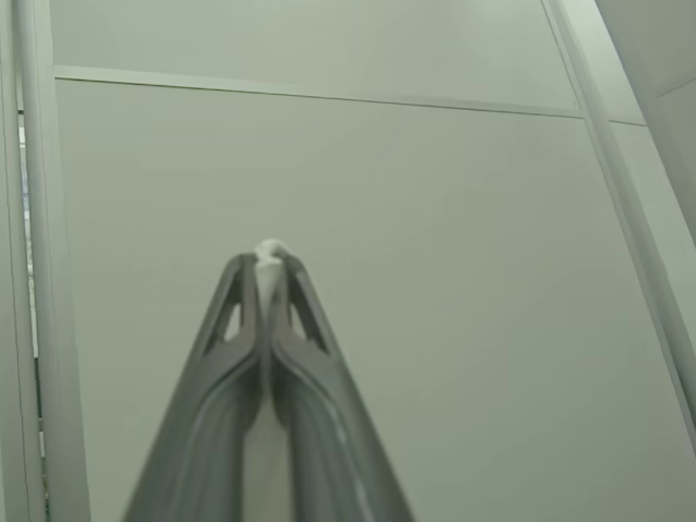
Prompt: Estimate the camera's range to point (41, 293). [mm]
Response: Estimated at 486 millimetres.

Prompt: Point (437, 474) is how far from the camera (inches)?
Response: Its depth is about 24.3 inches.

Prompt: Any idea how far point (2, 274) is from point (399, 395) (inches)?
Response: Approximately 17.0 inches.

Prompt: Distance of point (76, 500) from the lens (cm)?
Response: 46.8 centimetres.

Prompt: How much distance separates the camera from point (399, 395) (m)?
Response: Point (399, 395) sits about 0.618 metres away.

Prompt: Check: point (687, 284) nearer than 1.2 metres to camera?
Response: yes

